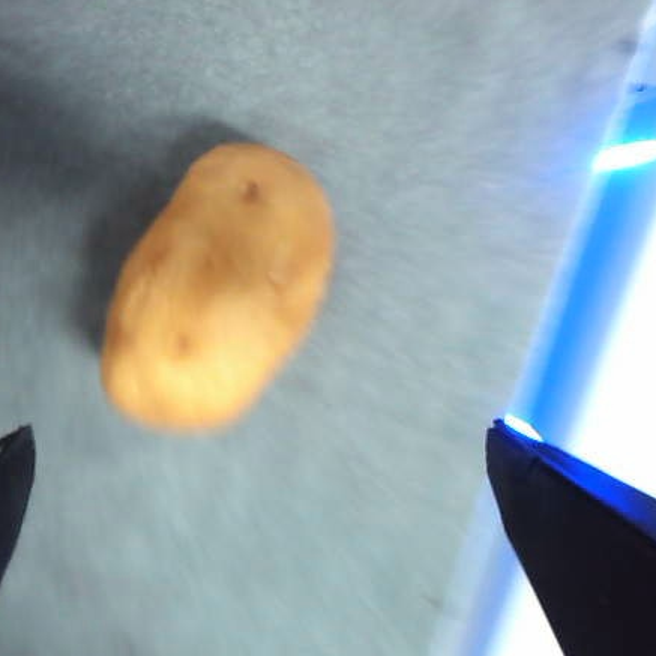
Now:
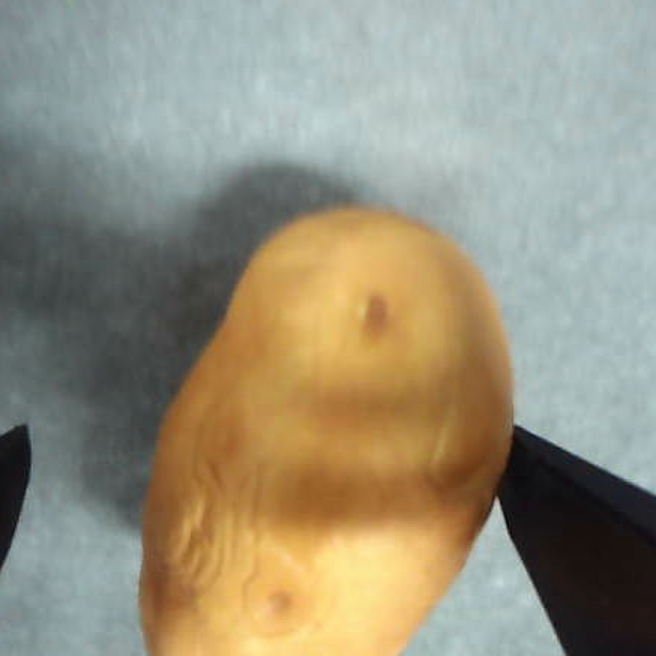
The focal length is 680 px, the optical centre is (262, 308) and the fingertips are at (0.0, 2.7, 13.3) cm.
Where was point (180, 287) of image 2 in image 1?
[145, 190]
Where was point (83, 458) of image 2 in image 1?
[71, 294]
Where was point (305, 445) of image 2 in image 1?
[203, 255]
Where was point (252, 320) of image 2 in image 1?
[185, 189]
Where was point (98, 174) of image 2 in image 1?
[103, 114]
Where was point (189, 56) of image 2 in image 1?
[167, 51]
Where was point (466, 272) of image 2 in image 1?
[307, 180]
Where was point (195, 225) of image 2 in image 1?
[159, 153]
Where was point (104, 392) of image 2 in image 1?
[89, 254]
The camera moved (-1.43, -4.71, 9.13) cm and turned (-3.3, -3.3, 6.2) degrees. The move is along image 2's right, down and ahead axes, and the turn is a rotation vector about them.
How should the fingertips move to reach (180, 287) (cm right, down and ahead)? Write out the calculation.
Same point in image 1: (145, 190)
Lens distortion: small
Without the rotation = (145, 190) rotated by (3.3, 3.3, -6.2) degrees = (170, 162)
Shift in y = 162 - 287 = -125 px
Pixels from centre = 162 - 308 = -146 px
Depth = (focal length * move down - pixels from centre * move ahead) / shift = (680 * (-4.71) - (-146) * 9.13) / (-125) = (-3202.8 - (-1332.98)) / (-125) = -1869.82 / (-125) = 15.0 cm
Right of the camera = (x - centre x) * depth / focal length = (180 - 262) * 15.0 / 680 = -1.8 cm
Down from the camera = (y - centre y) * depth / focal length = (287 - 308) * 15.0 / 680 = -0.5 cm
From the fingertips = (right, down, depth) - fingertips = (-1.8, -0.5, 15.0) - (0.0, 2.7, 13.3) = (-1.8, -3.2, 1.7) cm
If I closed now, would that point be between the fingertips? no
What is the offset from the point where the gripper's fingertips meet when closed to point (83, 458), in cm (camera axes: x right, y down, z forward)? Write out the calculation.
Same point in image 1: (71, 294)
Lens distortion: small
Without the rotation = (71, 294) rotated by (3.3, 3.3, -6.2) degrees = (110, 274)
Shift in y = 274 - 458 = -184 px
Pixels from centre = 274 - 308 = -34 px
Depth = (focal length * move down - pixels from centre * move ahead) / shift = (680 * (-4.71) - (-34) * 9.13) / (-184) = (-3202.8 - (-310.42)) / (-184) = -2892.38 / (-184) = 15.7 cm
Right of the camera = (x - centre x) * depth / focal length = (83 - 262) * 15.7 / 680 = -4.1 cm
Down from the camera = (y - centre y) * depth / focal length = (458 - 308) * 15.7 / 680 = 3.5 cm
From the fingertips = (right, down, depth) - fingertips = (-4.1, 3.5, 15.7) - (0.0, 2.7, 13.3) = (-4.1, 0.8, 2.4) cm
If I closed now, would that point be between the fingertips? no
